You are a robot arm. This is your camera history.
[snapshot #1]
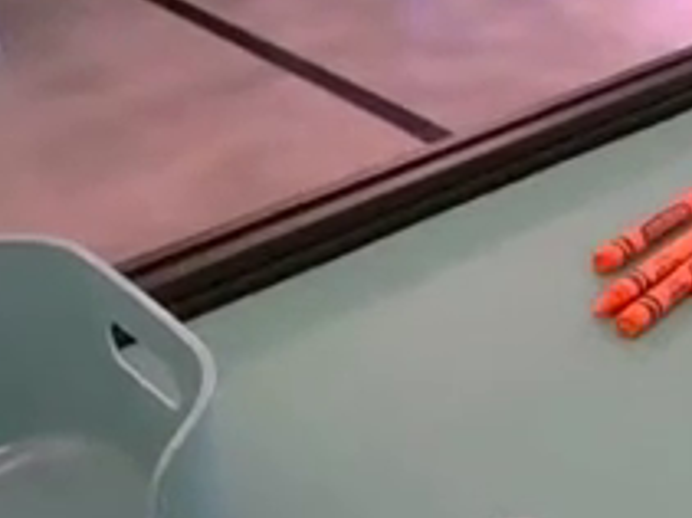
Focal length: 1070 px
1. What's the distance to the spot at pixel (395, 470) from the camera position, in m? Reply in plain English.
The spot at pixel (395, 470) has a depth from the camera of 0.290 m.
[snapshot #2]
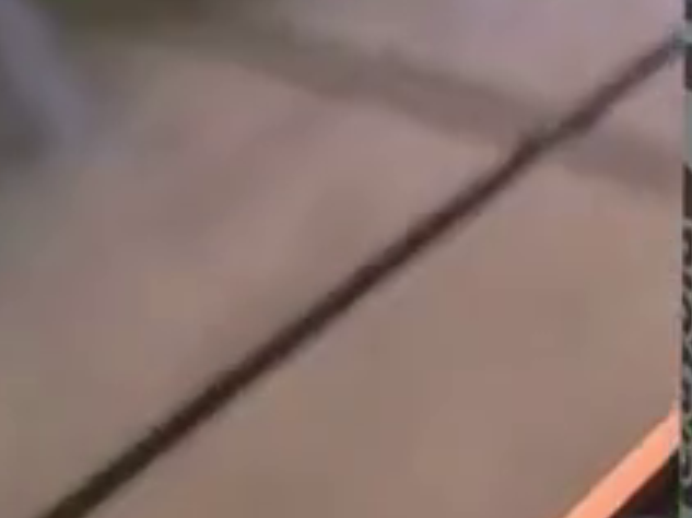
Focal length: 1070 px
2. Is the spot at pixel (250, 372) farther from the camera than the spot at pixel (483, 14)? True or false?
False
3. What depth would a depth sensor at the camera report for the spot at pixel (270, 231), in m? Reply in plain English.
The spot at pixel (270, 231) appears at a camera distance of 1.904 m.
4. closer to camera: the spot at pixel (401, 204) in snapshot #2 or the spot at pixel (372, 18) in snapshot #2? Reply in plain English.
For the spot at pixel (401, 204) in snapshot #2 versus the spot at pixel (372, 18) in snapshot #2, closer to the camera is the spot at pixel (401, 204) in snapshot #2.
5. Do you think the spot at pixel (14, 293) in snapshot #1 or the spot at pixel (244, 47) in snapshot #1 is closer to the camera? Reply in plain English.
Comparing the spot at pixel (14, 293) in snapshot #1 and the spot at pixel (244, 47) in snapshot #1, the smaller distance from the camera belongs to the spot at pixel (14, 293) in snapshot #1.
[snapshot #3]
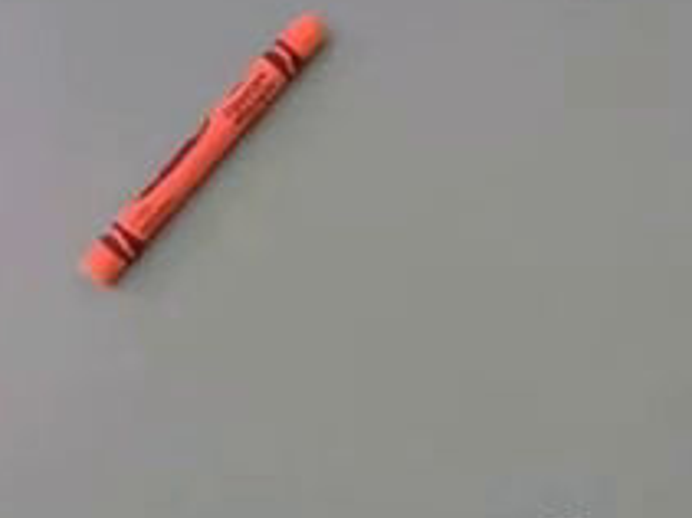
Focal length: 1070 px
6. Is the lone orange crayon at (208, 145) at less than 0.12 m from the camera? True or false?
False
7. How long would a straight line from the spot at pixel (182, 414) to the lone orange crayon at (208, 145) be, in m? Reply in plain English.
distance from the spot at pixel (182, 414) to the lone orange crayon at (208, 145) is roughly 0.069 m
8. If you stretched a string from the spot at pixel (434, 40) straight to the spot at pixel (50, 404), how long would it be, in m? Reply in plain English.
The real-world distance between the spot at pixel (434, 40) and the spot at pixel (50, 404) is approximately 0.130 m.
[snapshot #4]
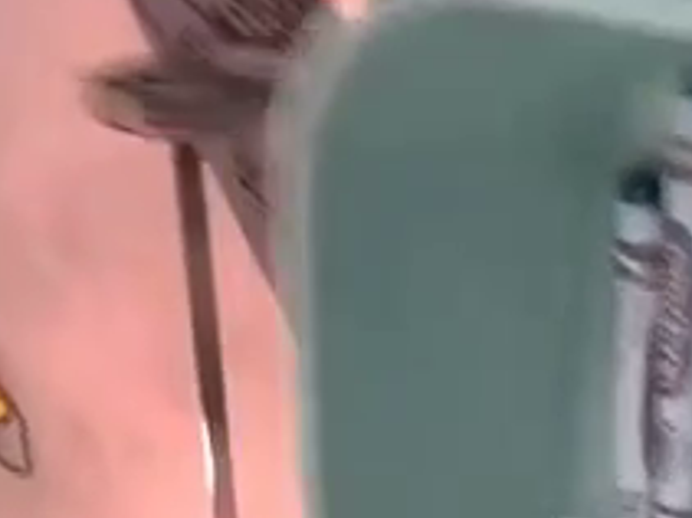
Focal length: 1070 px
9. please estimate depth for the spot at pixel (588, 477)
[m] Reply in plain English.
The range from the camera to the spot at pixel (588, 477) is 0.167 m.
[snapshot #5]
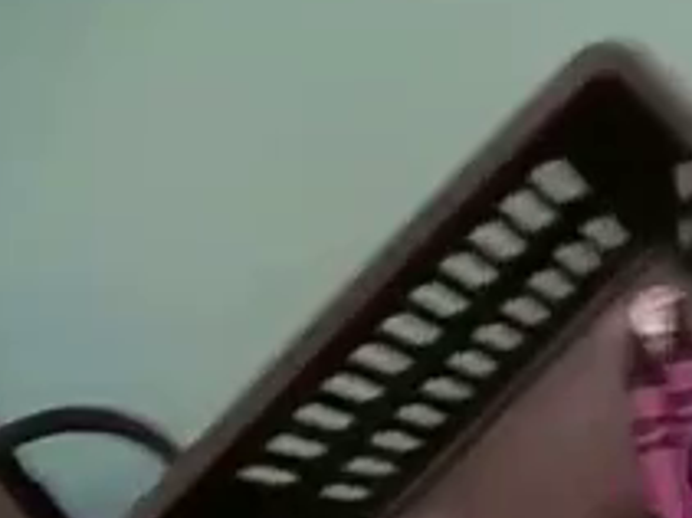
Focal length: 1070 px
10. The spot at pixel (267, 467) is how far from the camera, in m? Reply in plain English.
From the viewpoint of this photo, the spot at pixel (267, 467) is 0.170 m away.
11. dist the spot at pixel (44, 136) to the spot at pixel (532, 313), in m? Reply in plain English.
Taking depth into account, the spot at pixel (44, 136) and the spot at pixel (532, 313) are 0.107 m apart.
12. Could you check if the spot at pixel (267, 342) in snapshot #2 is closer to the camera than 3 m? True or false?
True
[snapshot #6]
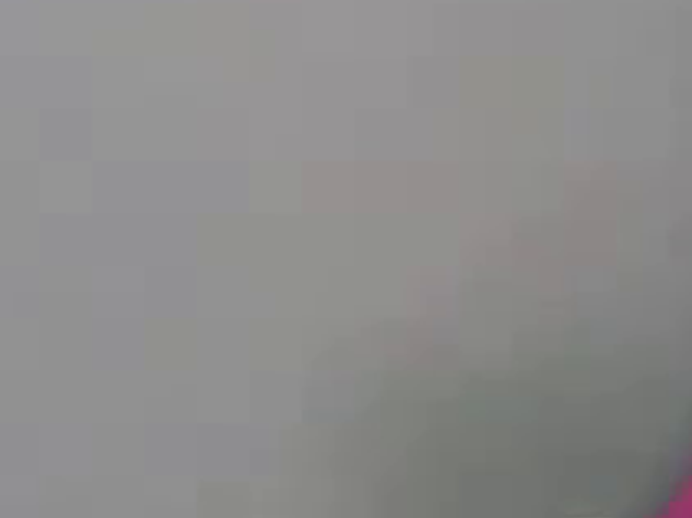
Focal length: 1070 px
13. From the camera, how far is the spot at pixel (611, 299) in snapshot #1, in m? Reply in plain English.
The z-distance from the camera to the spot at pixel (611, 299) in snapshot #1 is 0.335 m.
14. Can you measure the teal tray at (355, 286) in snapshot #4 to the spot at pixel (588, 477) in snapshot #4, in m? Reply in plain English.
Measured in 3D, the distance from the teal tray at (355, 286) in snapshot #4 to the spot at pixel (588, 477) in snapshot #4 is 0.061 m.
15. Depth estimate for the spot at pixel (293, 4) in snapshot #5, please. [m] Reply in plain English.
Seen from the camera, the spot at pixel (293, 4) in snapshot #5 lies at a depth of 0.221 m.
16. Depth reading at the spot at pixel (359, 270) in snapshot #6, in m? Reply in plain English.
Measured from the camera, the spot at pixel (359, 270) in snapshot #6 is 0.116 m away.
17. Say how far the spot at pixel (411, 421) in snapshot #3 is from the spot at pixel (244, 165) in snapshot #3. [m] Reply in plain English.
The Euclidean distance from the spot at pixel (411, 421) in snapshot #3 to the spot at pixel (244, 165) in snapshot #3 measures 0.091 m.
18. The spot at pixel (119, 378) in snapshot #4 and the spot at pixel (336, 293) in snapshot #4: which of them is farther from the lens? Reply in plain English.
Of the two, the spot at pixel (119, 378) in snapshot #4 and the spot at pixel (336, 293) in snapshot #4, the farther is the spot at pixel (119, 378) in snapshot #4.
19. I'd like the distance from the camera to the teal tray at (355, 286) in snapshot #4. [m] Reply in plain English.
The teal tray at (355, 286) in snapshot #4 appears at a camera distance of 0.131 m.
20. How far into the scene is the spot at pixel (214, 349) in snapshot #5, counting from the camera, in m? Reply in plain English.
From the lens, the spot at pixel (214, 349) in snapshot #5 is about 0.215 m away.
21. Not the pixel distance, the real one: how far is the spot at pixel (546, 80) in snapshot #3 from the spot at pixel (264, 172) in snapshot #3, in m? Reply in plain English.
The straight-line distance between the spot at pixel (546, 80) in snapshot #3 and the spot at pixel (264, 172) in snapshot #3 is 0.075 m.
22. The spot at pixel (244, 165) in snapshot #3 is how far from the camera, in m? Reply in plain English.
In camera coordinates, the spot at pixel (244, 165) in snapshot #3 has a depth of 0.289 m.
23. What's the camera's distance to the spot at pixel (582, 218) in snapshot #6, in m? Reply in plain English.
The distance from the camera to the spot at pixel (582, 218) in snapshot #6 is 0.110 m.
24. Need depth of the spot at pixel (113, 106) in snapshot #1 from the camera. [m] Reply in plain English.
The spot at pixel (113, 106) in snapshot #1 appears at a camera distance of 2.193 m.
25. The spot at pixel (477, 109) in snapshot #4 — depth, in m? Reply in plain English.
The range from the camera to the spot at pixel (477, 109) in snapshot #4 is 0.129 m.
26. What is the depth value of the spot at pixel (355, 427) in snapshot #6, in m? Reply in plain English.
The camera sees the spot at pixel (355, 427) in snapshot #6 at a depth of 0.115 m.
